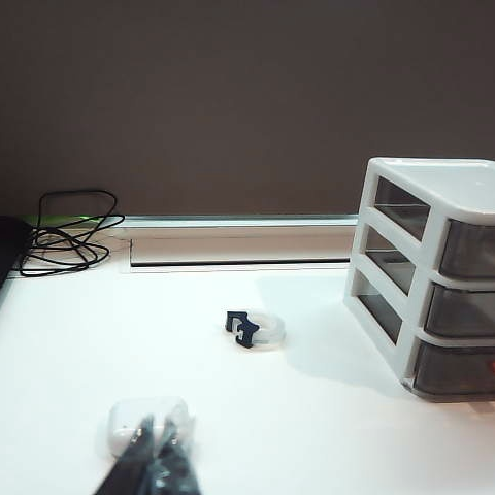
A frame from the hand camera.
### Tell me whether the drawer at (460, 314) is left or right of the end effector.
The drawer at (460, 314)? right.

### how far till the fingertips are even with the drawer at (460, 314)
Still 0.23 metres.

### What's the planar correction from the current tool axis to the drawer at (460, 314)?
The gripper should go 0.20 metres right and 0.14 metres down.

